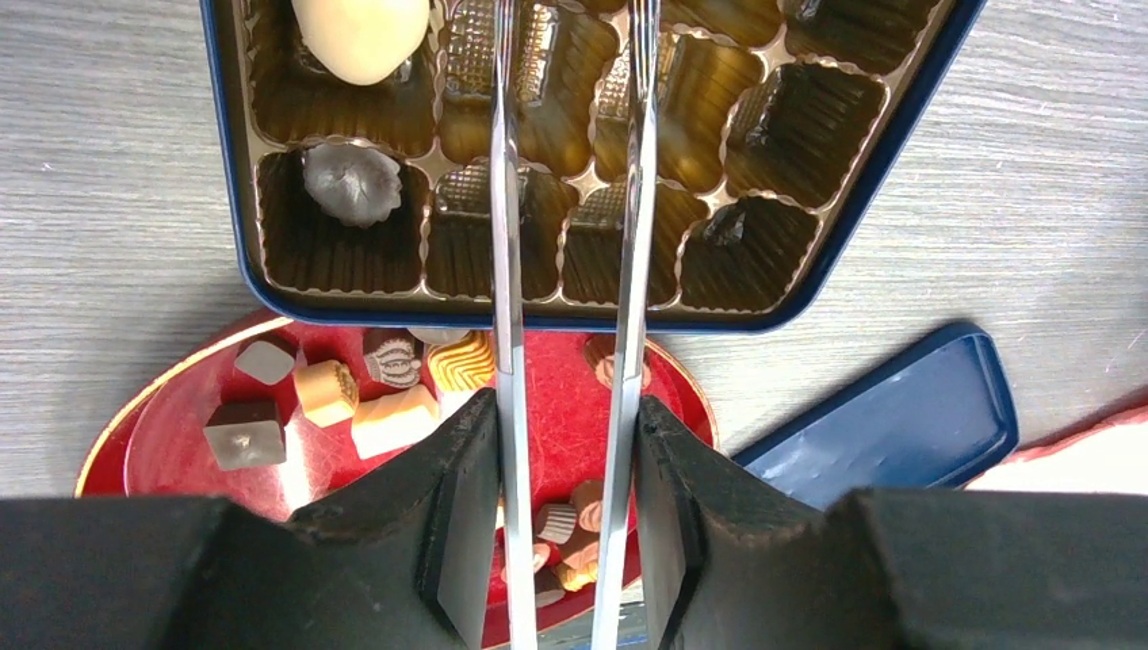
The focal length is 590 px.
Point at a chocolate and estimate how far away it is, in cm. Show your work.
Pixel: (245, 429)
Edge pixels: (208, 439), (282, 430)
Apparent size = √((282 - 208)² + (439 - 430)²) = 75 px
Actual size ≈ 2.8 cm
Depth = focal length · actual size / apparent size = 590 · 2.8 / 75 = 22.0 cm
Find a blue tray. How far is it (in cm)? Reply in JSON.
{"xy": [914, 429], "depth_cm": 39.1}
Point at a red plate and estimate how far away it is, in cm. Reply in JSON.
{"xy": [149, 457], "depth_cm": 25.3}
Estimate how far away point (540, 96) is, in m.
0.186
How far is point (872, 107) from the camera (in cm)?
17.5
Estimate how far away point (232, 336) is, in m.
0.199
